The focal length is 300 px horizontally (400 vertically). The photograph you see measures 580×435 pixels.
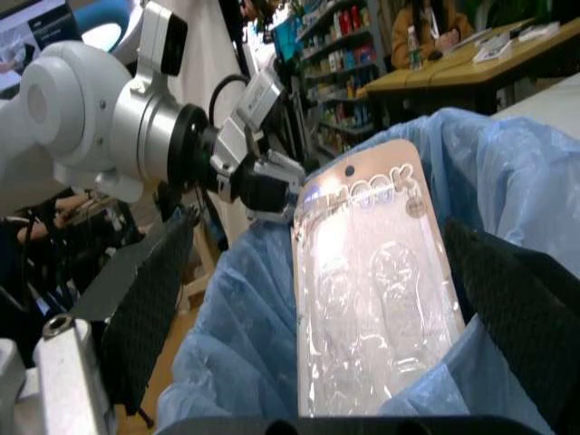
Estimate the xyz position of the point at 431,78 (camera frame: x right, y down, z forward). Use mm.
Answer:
(667, -471, 1326)

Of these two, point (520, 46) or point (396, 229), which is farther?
point (520, 46)

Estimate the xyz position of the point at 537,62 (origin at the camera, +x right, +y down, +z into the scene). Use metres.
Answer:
(0.966, -0.439, 1.108)

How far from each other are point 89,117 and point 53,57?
0.05 meters

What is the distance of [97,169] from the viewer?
0.926 feet

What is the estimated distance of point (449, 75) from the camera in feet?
4.06

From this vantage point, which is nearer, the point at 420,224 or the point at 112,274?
the point at 112,274

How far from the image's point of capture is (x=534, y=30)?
1206 mm

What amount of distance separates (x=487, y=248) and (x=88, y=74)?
0.31 meters

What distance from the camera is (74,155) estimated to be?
0.27 meters

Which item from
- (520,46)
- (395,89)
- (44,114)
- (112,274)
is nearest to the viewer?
(112,274)

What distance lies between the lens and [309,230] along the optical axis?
0.712ft

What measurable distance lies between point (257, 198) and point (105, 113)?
151 millimetres

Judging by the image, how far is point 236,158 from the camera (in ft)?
0.84

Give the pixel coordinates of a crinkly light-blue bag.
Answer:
(507, 180)

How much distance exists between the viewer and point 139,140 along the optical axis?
0.27 meters

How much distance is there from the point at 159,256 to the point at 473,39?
7.220 ft

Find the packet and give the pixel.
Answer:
[377, 299]

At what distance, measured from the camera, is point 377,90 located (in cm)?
185.1
